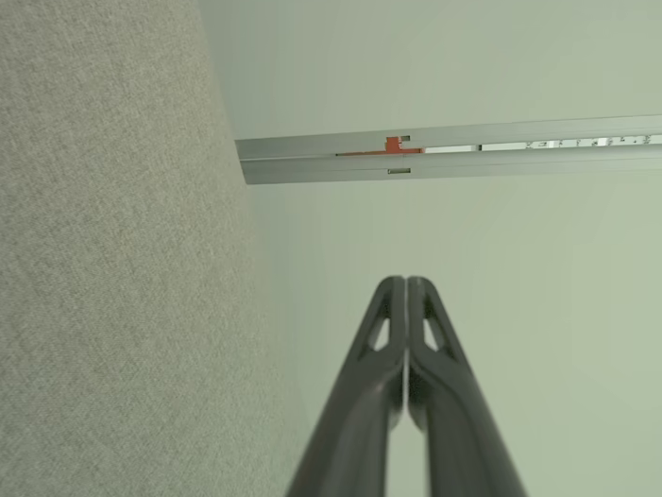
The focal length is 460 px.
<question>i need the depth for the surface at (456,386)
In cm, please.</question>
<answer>7.4</answer>
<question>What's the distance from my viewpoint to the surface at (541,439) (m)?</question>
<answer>0.941</answer>
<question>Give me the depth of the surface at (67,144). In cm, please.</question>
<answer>20.9</answer>
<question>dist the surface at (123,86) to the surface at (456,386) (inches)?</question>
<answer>9.3</answer>
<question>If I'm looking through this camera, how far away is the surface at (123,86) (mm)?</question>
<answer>246</answer>
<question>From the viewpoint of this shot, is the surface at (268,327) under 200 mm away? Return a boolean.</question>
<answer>False</answer>
